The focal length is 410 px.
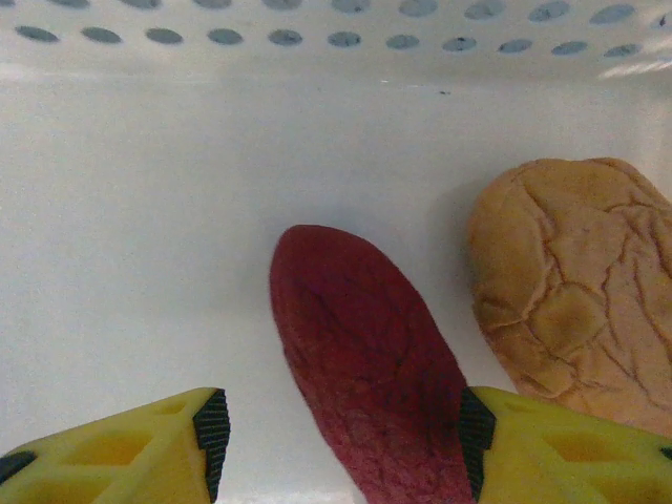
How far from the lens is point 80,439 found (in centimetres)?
6.7

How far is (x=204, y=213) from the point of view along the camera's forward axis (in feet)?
0.407

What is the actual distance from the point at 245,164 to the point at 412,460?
3.62 inches

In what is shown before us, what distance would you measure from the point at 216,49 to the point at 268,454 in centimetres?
12.0

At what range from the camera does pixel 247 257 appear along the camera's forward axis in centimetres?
12.6

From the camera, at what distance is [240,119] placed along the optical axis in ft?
0.400

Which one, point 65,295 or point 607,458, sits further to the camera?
point 65,295

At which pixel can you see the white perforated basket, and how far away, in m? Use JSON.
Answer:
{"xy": [158, 210], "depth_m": 0.123}

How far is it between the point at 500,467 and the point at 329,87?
0.106m

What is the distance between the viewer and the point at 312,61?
11.4 cm

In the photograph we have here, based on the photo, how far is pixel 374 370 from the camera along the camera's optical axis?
0.095m

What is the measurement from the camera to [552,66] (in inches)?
4.61

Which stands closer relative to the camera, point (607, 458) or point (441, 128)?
point (607, 458)

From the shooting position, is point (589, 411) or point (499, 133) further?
point (499, 133)

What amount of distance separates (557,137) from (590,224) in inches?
1.57

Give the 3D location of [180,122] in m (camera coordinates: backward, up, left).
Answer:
(-0.121, 0.040, 0.046)

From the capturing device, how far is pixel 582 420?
0.235ft

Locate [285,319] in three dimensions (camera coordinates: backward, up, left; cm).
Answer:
(-10.1, -1.6, 1.3)
